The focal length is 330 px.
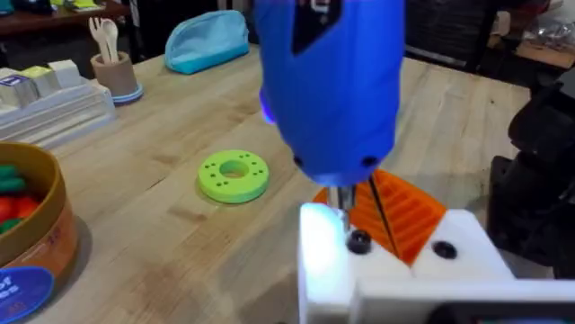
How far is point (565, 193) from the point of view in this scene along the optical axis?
33.9 cm

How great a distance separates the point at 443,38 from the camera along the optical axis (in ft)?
5.102

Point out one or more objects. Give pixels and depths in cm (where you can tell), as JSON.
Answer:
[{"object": "dark screw", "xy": [357, 241]}, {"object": "white holder", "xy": [395, 274]}, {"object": "lime-green ring disc", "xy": [234, 175]}, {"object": "blue pouch", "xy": [207, 40], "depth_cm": 69.3}, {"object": "bucket", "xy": [40, 224], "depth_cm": 24.1}, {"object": "pen cup", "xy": [115, 75], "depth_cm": 52.8}]

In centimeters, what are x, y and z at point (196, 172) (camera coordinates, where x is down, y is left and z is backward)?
(0.9, 11.8, -43.6)

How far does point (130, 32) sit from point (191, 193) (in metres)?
2.670

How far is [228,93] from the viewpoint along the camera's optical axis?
0.624 meters

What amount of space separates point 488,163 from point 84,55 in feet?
9.970

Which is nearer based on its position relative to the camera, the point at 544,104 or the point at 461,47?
the point at 544,104

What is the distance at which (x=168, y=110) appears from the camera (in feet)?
1.825

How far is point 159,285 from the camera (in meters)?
0.304

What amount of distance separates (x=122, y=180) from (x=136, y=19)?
2.584 m

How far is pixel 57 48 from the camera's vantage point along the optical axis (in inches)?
99.59

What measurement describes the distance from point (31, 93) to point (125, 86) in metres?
0.135

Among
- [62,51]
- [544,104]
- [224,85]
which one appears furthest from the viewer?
[62,51]

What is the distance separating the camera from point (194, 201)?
0.393m

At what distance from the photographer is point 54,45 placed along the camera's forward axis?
2.522 metres

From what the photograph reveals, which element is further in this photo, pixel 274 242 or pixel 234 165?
pixel 234 165

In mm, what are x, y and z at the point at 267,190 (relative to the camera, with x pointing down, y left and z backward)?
(32, 23, -419)
